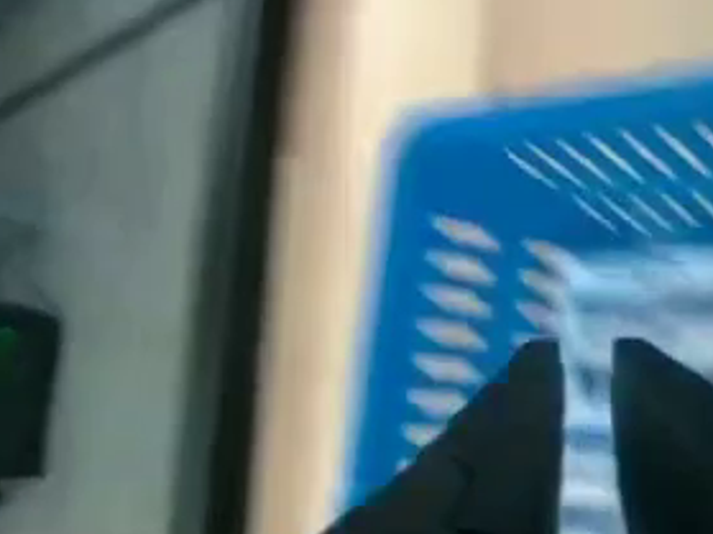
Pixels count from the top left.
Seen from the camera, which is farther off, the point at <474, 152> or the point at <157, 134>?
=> point at <157, 134>
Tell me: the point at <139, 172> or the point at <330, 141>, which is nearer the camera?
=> point at <330, 141>
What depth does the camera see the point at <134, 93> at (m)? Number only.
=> 2.54
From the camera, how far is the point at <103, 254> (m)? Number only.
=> 2.48
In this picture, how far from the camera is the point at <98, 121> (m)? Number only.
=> 2.69
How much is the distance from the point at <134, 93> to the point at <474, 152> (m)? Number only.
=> 2.53
